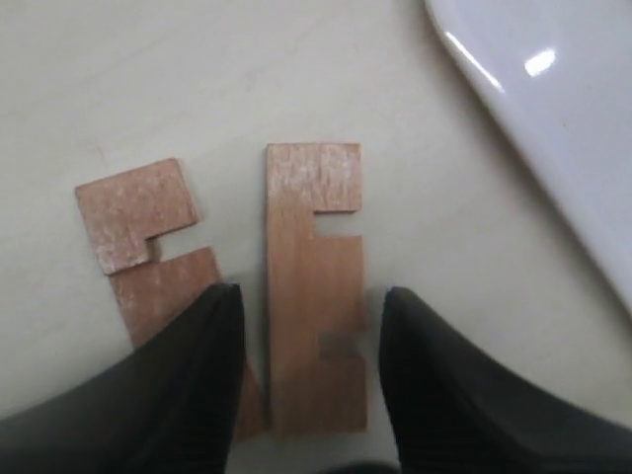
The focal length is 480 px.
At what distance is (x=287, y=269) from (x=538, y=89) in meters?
0.084

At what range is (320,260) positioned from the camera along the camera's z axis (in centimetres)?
12.7

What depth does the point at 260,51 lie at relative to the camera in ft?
0.422

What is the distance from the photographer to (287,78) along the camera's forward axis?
129 mm

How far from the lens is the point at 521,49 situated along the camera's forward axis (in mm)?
135

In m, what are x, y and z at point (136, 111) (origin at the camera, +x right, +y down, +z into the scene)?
(-0.045, -0.027, 0.125)

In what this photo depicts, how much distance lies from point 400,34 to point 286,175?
5.0 cm

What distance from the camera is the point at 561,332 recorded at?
0.439ft

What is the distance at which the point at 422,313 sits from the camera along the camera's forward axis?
10.1 cm

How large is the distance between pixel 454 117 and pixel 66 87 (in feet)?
0.332

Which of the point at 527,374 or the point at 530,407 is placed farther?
the point at 527,374

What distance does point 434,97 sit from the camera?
0.133 metres

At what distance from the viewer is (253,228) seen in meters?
0.127

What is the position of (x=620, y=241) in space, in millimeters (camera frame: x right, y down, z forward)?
(84, 7, 134)

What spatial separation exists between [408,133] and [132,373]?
90 mm

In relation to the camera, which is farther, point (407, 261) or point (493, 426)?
point (407, 261)

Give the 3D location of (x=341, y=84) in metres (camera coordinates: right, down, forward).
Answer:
(0.007, -0.035, 0.130)

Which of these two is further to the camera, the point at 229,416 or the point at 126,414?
the point at 229,416

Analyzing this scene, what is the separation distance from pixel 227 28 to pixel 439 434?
0.107 metres

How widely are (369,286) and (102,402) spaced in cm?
7.7

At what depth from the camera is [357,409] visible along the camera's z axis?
0.415 ft
